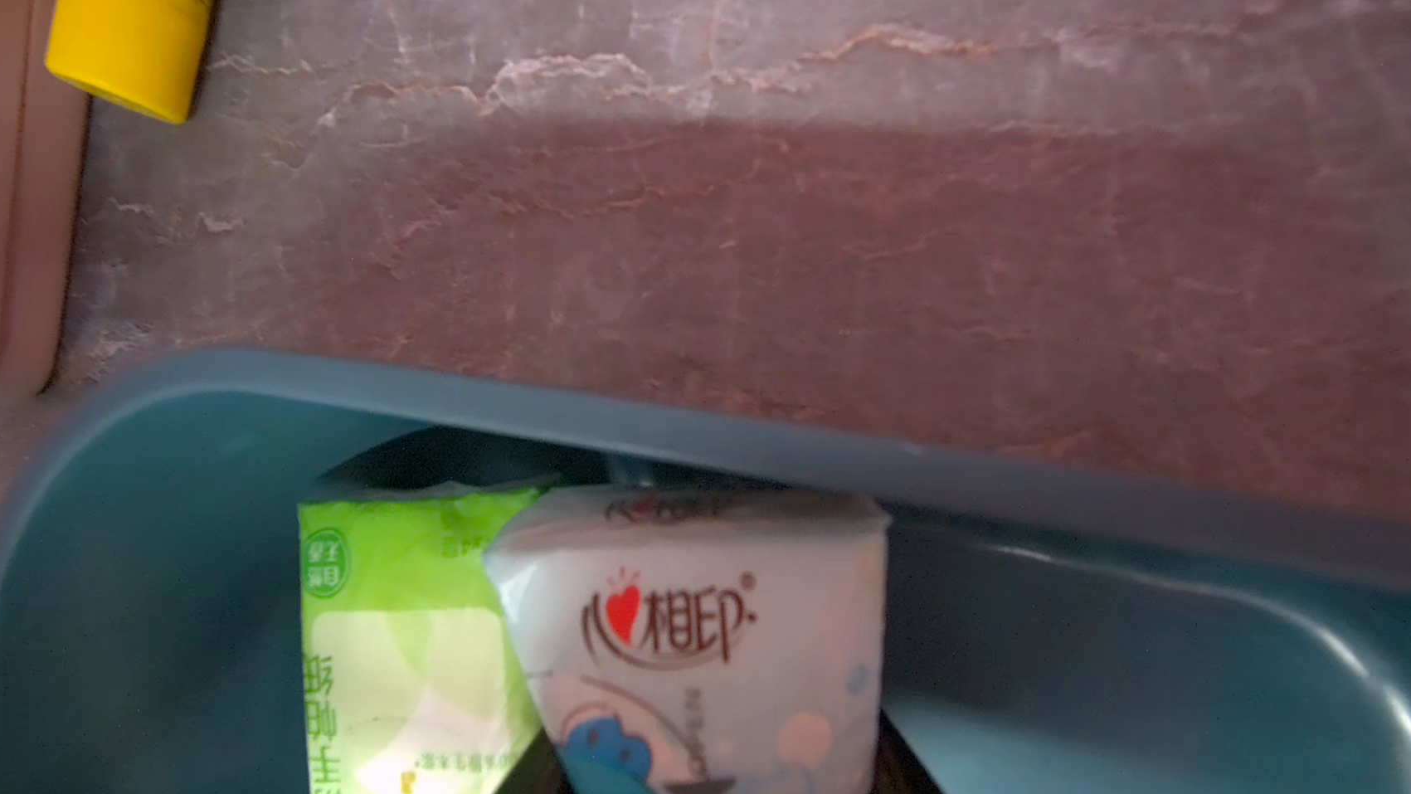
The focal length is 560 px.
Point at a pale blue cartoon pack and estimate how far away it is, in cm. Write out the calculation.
Pixel: (698, 666)
Endpoints: (535, 704), (879, 715)
Apparent size = √((879 - 535)² + (715 - 704)²) = 344 px
Actual size ≈ 4.4 cm
Distance = focal length · actual size / apparent size = 560 · 4.4 / 344 = 7.2 cm
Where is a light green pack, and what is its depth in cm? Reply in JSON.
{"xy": [388, 666], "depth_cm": 10.3}
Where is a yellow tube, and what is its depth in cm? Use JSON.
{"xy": [130, 19], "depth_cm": 13.5}
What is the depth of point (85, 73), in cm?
13.5
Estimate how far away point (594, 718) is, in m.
0.069
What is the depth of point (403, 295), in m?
0.142
